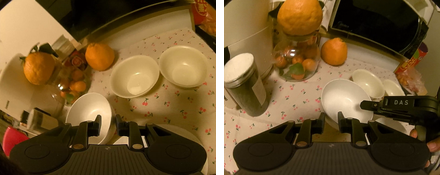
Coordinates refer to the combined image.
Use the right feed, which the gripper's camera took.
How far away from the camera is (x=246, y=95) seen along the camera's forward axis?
0.12 m

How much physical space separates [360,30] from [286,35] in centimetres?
25.4

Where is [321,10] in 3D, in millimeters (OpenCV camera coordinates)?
(-21, -165, 154)

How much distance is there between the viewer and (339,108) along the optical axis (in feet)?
0.68

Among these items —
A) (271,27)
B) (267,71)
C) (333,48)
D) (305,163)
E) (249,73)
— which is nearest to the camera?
(305,163)

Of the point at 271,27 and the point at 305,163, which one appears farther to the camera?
the point at 271,27

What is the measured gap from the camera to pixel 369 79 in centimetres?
32.6

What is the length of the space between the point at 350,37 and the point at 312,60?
0.23 metres

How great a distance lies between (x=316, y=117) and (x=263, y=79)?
0.616 feet

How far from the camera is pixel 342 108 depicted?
210 millimetres

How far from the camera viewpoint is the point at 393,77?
441 mm

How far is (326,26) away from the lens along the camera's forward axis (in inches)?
13.24

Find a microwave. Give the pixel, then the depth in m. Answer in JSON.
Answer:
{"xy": [379, 23], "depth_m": 0.269}

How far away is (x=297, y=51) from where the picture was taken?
0.728 ft

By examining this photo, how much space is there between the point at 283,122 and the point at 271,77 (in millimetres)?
138

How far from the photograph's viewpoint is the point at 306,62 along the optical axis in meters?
0.26

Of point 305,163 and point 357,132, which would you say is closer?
point 305,163

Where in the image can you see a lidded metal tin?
(244, 86)

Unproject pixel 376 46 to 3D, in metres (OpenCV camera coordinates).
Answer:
(0.215, -0.216, 0.410)
